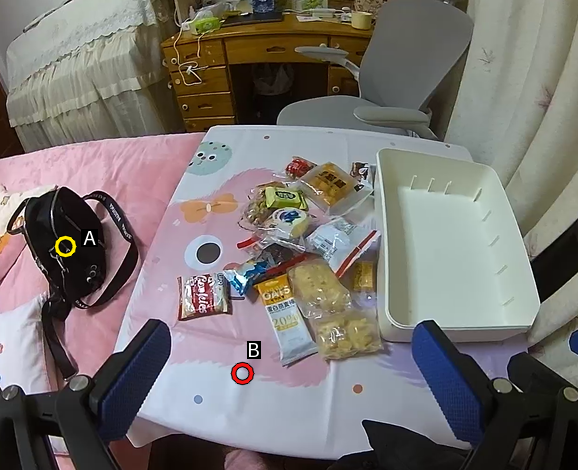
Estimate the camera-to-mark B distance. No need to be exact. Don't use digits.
Three hundred fifty-five millimetres

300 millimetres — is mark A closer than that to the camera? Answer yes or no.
No

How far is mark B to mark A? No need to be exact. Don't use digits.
Four hundred ninety millimetres

